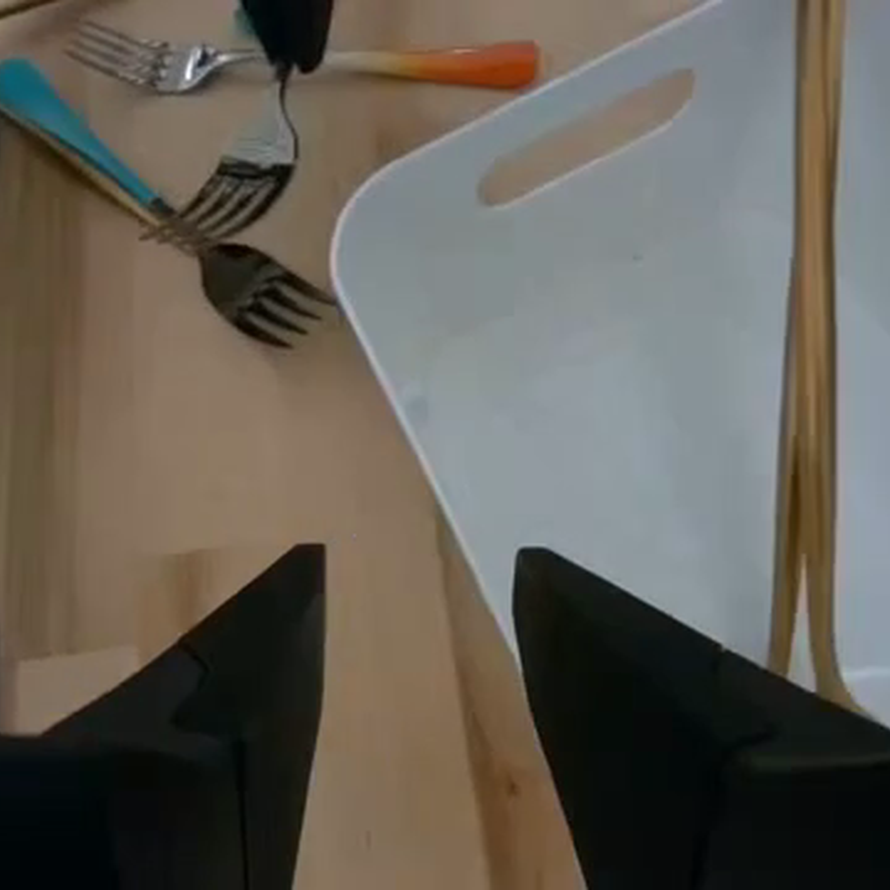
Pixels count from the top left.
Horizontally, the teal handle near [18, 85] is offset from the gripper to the left.
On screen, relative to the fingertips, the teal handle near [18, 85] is higher.
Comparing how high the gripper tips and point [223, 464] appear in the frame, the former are lower.
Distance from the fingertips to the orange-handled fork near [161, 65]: 0.27 metres.
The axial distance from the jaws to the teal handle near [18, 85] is 0.25 metres.
